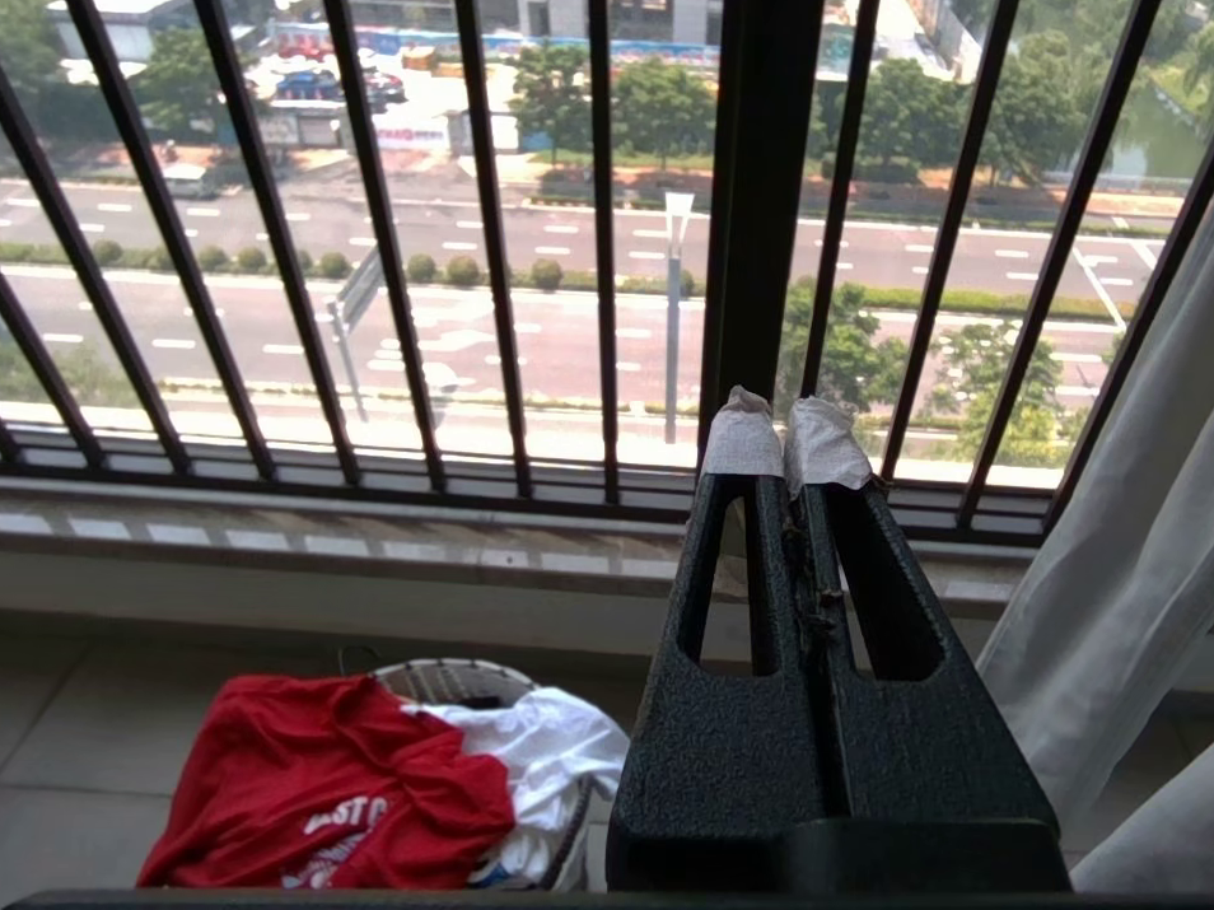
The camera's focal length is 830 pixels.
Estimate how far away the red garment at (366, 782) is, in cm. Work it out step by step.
Actual size: about 33.3 cm
Edge pixels: (180, 781), (505, 783)
Size in pixels = sqrt((505 - 180)^2 + (783 - 781)^2) = 325 px
Depth = focal length * actual size / size in pixels = 830 * 33.3 / 325 = 85.0 cm
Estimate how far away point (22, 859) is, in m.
1.142
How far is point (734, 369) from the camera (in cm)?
110.1
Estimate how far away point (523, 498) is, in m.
1.225
